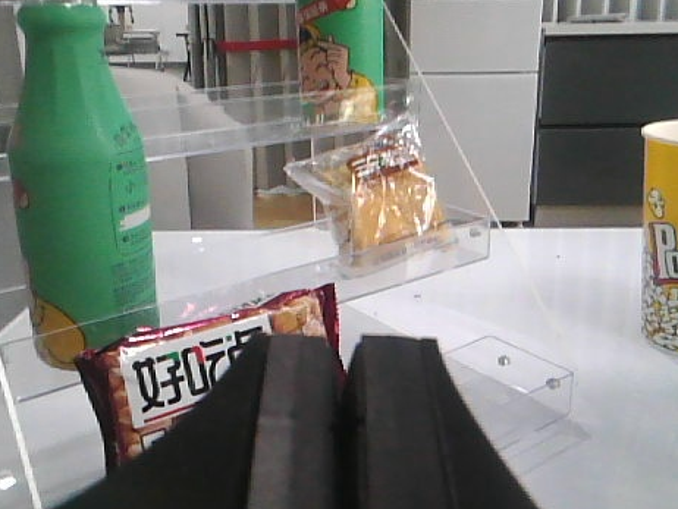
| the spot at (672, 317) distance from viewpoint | 58.2 cm. |
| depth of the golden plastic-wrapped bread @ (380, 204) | 49.1 cm. |
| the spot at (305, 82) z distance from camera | 53.3 cm. |
